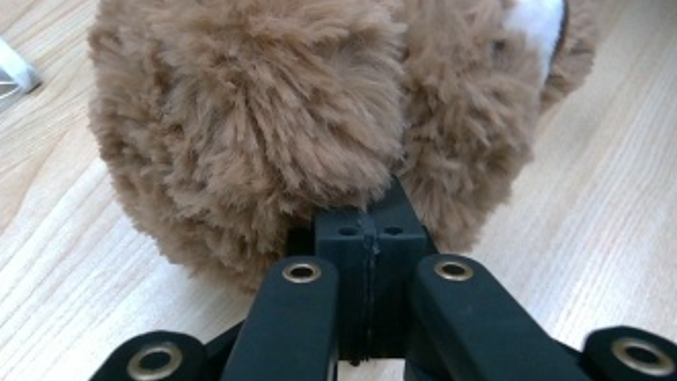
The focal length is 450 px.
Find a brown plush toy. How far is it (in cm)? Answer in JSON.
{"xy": [297, 85], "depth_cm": 9.0}
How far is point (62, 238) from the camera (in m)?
0.18
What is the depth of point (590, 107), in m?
0.22
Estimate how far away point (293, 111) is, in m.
0.09
